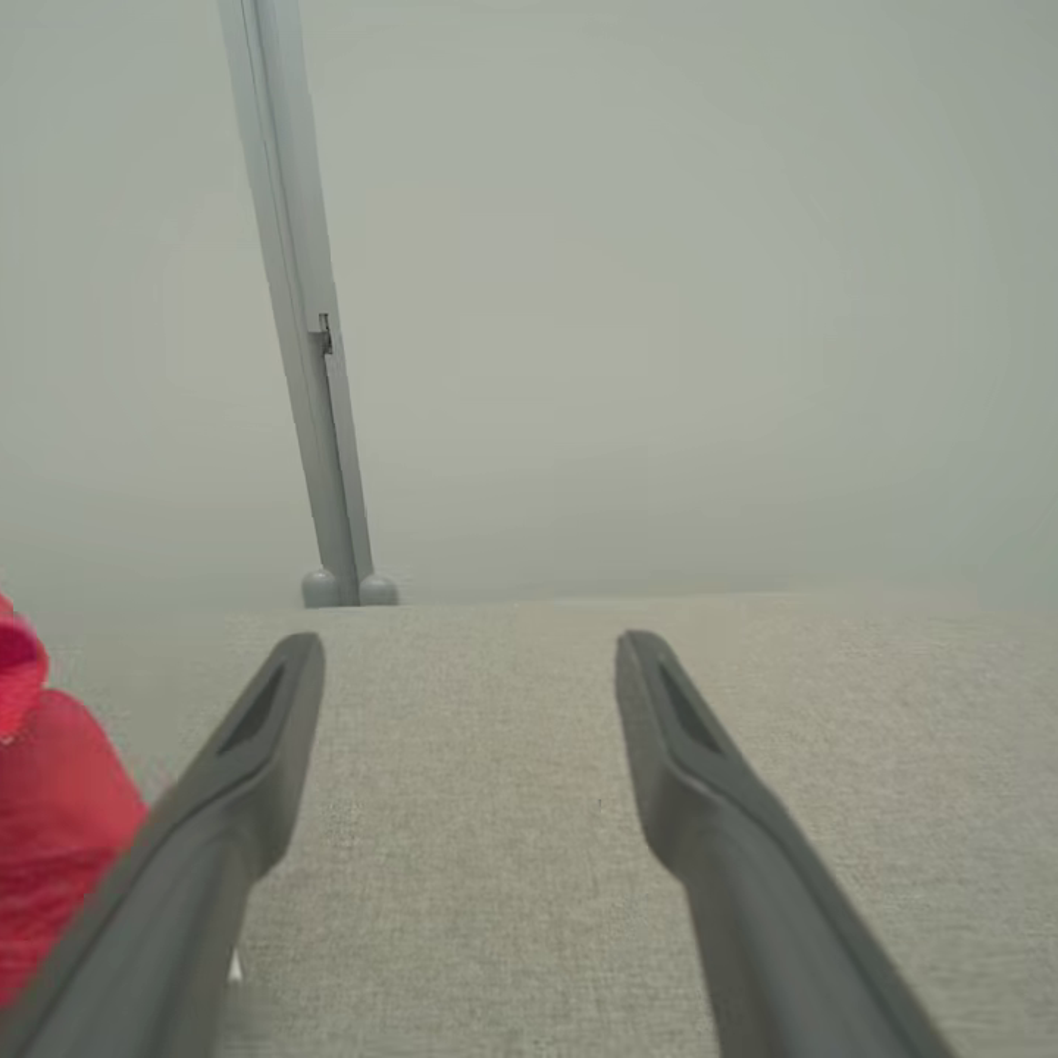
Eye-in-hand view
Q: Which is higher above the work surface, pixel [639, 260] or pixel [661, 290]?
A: pixel [639, 260]
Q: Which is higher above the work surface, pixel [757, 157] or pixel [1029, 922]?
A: pixel [757, 157]
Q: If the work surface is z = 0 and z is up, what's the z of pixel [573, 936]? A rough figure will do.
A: 0 millimetres
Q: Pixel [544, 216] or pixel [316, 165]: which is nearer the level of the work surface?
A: pixel [544, 216]
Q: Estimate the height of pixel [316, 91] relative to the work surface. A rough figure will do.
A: 312 millimetres
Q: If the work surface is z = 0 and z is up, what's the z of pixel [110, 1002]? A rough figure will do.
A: 146 millimetres
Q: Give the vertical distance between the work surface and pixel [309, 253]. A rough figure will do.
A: 196 millimetres
